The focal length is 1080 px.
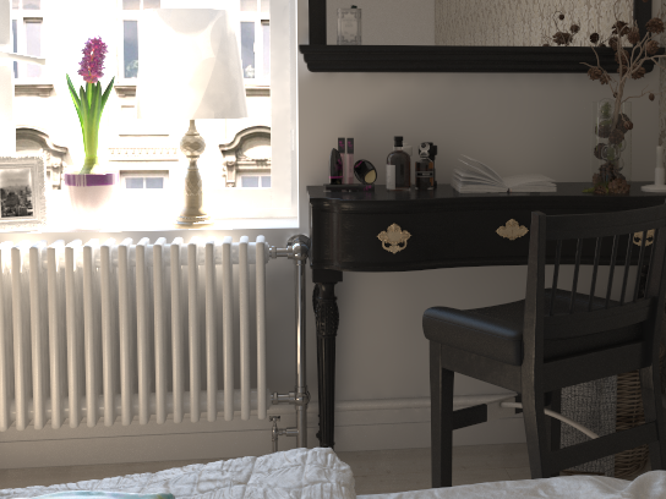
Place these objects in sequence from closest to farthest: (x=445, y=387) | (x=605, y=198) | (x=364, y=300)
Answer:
1. (x=445, y=387)
2. (x=605, y=198)
3. (x=364, y=300)

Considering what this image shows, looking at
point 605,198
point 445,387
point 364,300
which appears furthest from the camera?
point 364,300

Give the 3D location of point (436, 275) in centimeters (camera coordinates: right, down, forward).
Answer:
(32, 8, 333)

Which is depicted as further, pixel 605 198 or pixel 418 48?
pixel 418 48

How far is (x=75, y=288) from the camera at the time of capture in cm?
313

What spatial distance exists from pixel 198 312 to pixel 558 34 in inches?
53.7

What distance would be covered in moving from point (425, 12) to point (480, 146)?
440 mm

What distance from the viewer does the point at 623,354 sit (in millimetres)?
2514

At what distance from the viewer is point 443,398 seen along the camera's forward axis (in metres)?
2.63

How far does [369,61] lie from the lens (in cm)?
318

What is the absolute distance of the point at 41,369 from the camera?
3.15 meters

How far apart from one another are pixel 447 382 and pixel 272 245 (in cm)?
87

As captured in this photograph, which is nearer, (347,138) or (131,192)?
(347,138)

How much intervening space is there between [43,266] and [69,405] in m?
0.40

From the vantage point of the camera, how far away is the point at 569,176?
3.31m

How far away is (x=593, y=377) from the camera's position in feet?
8.09

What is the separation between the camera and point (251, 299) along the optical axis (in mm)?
3314

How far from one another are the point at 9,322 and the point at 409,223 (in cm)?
119

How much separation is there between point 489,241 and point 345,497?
147 centimetres

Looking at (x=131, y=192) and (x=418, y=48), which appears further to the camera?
(x=131, y=192)

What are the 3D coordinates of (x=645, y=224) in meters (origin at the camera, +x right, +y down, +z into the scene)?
(0.71, -0.06, 2.41)

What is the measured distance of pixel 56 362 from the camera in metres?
3.15

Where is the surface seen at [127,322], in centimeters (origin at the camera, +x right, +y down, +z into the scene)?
(-57, 20, 314)
